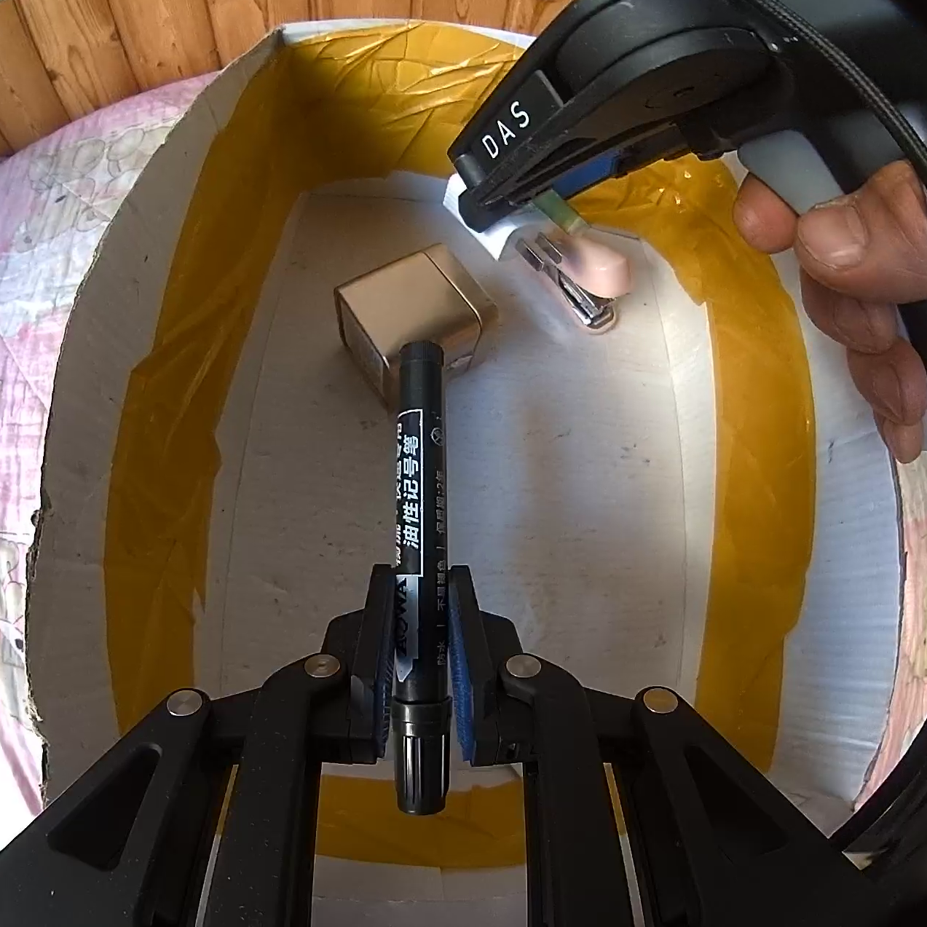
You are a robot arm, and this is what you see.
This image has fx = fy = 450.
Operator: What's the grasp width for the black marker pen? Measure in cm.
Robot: 1.3 centimeters
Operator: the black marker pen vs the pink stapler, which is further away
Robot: the pink stapler
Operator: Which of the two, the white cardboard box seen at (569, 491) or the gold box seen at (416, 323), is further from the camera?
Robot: the white cardboard box
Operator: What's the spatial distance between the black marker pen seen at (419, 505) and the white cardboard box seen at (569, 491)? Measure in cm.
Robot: 10.2 centimeters
